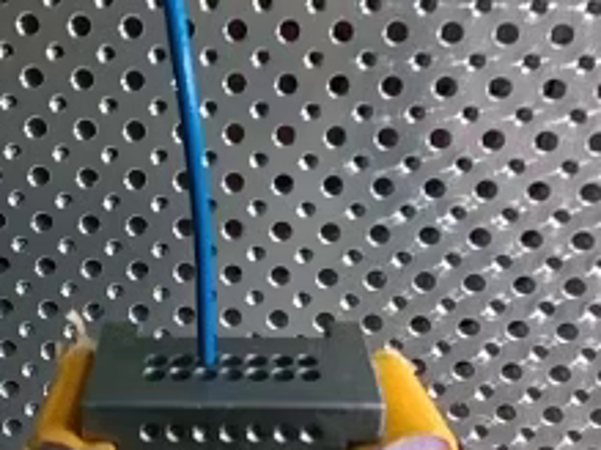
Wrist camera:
what depth is the spot at pixel (382, 256) at
(Unit: millimetres)
Answer:
The distance from the camera to the spot at pixel (382, 256) is 346 millimeters.
what depth is the dark connector near (231, 396) at
(Unit: millimetres)
Answer:
The distance from the camera to the dark connector near (231, 396) is 109 millimeters.
what depth is the spot at pixel (481, 39) at
(Unit: millimetres)
Answer:
The distance from the camera to the spot at pixel (481, 39) is 320 millimeters.
what depth is the spot at pixel (319, 399) at
(Unit: millimetres)
Answer:
The distance from the camera to the spot at pixel (319, 399) is 110 millimeters.
what depth is the spot at pixel (102, 311) at
(Unit: millimetres)
Answer:
The distance from the camera to the spot at pixel (102, 311) is 354 millimeters.
what depth is the spot at pixel (459, 160) at
(Unit: millimetres)
Answer:
The distance from the camera to the spot at pixel (459, 160) is 338 millimeters.
Measure how far the spot at pixel (382, 256) and the dark connector near (231, 396) are from each other. (Unit: millimetres)
Answer:
Measured in 3D, the distance from the spot at pixel (382, 256) to the dark connector near (231, 396) is 241 millimeters.
Give me the depth of the spot at pixel (517, 15). (Unit: millimetres)
Answer:
Measured from the camera, the spot at pixel (517, 15) is 318 millimeters away.
